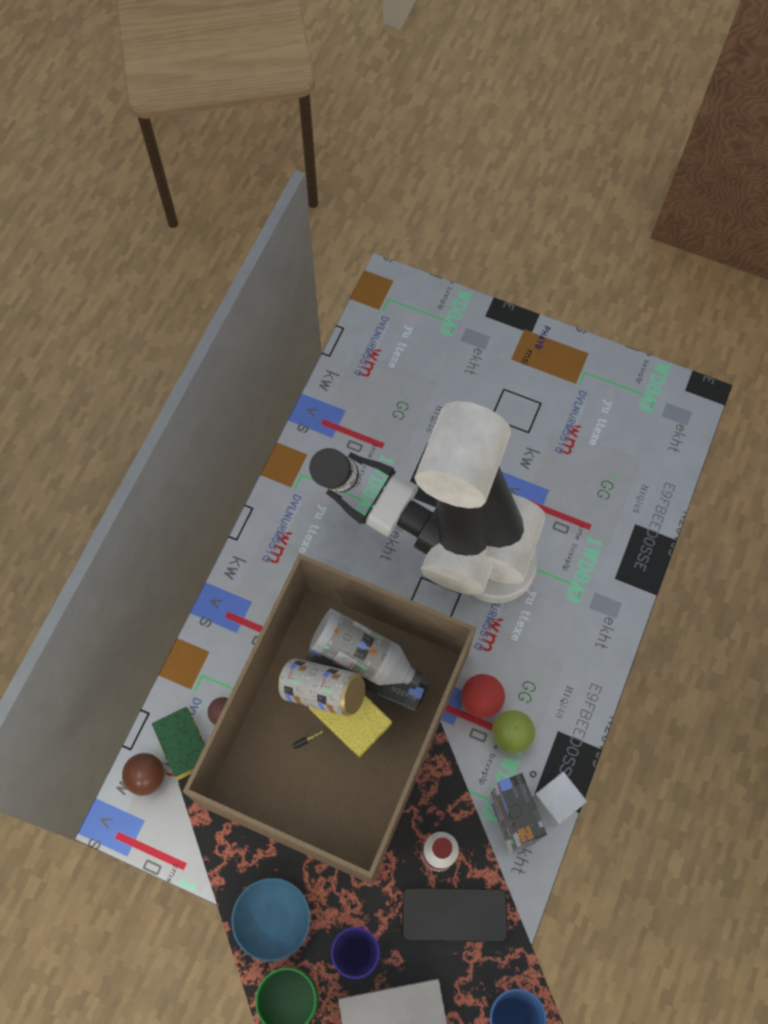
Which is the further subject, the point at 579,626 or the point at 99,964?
the point at 99,964

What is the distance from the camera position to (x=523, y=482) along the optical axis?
79.99 inches

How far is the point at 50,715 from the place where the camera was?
190.0cm

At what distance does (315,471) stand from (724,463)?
4.752ft

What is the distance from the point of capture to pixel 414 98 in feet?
10.612

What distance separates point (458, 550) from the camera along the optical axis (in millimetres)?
1759

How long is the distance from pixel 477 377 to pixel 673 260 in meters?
1.190

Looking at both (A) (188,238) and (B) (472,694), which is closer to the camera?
(B) (472,694)

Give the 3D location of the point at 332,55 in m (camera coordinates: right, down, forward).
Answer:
(-0.148, -1.308, 3.288)

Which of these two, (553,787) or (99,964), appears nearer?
(553,787)

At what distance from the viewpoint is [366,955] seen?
1744 millimetres

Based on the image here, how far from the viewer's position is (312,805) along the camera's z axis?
1825 millimetres

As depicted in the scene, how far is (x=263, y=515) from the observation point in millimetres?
2006

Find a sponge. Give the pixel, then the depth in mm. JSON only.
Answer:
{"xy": [179, 741], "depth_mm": 1828}

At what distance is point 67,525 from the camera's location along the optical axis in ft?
9.074

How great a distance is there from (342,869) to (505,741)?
0.320 metres

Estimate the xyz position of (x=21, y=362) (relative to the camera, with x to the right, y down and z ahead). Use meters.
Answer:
(-0.924, -0.381, 2.925)

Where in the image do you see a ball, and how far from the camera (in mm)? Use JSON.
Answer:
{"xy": [143, 774], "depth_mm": 1780}

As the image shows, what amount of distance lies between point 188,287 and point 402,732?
1.578m
